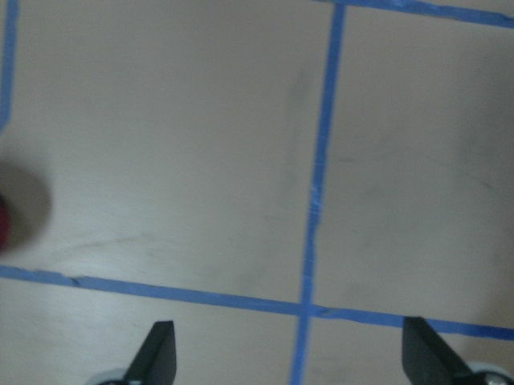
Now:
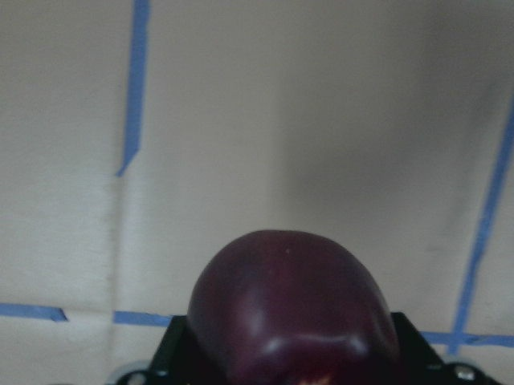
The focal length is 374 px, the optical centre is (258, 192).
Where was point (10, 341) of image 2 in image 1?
out of view
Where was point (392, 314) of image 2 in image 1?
on the gripper
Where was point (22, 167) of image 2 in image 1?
out of view
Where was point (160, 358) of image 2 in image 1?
on the gripper
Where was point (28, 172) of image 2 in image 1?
out of view
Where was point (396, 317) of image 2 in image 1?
on the gripper
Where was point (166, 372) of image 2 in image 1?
on the gripper
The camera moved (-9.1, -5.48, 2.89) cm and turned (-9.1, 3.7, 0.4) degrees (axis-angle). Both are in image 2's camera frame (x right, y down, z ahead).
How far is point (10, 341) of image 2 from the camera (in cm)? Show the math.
Same point in image 1: out of view, so can't triangulate
Estimated depth ≈ 25.8 cm
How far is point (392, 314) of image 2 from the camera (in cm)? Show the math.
Same point in image 1: it moves with the camera, so can't triangulate
Estimated depth ≈ 14.5 cm
